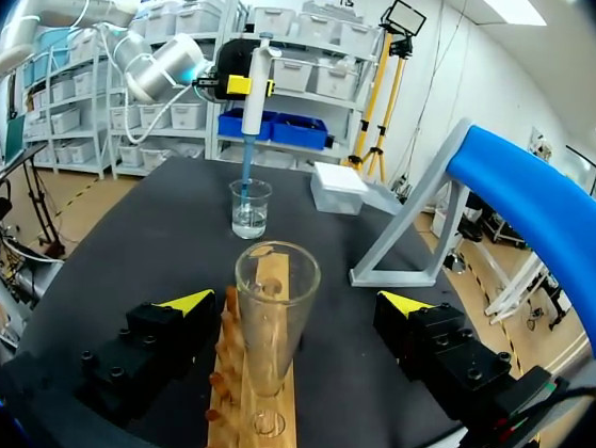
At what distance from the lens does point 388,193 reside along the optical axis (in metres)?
0.545

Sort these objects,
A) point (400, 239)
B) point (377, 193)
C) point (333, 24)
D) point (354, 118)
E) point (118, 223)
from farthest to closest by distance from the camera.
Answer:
point (354, 118), point (333, 24), point (377, 193), point (400, 239), point (118, 223)

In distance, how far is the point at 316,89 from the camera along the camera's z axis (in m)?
1.461

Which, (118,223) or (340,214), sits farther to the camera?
(340,214)

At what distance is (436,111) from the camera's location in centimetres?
197.7

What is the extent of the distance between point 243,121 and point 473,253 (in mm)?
2600

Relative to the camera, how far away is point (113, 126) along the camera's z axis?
1467 millimetres

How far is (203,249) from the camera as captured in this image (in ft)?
1.083

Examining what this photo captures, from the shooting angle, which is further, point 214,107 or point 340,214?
point 214,107

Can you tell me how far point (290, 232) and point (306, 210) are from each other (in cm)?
8.6

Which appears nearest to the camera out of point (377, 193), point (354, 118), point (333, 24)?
point (377, 193)

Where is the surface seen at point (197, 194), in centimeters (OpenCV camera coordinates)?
(-21.8, -6.2, 45.3)

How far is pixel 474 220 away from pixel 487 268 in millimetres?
869

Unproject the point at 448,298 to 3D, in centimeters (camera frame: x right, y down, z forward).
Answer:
(26.5, 13.4, 31.8)

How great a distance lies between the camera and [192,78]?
1.284 feet

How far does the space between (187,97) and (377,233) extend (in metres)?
2.197

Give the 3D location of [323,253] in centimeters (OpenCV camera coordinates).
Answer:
(4.3, 4.9, 37.4)

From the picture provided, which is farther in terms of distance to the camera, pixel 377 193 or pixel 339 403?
pixel 377 193

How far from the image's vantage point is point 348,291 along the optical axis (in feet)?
1.030

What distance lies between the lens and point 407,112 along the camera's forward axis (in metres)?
1.999

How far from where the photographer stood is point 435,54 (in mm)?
1572

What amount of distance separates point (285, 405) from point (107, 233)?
39.8 centimetres

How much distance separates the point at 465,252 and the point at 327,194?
2.236 m
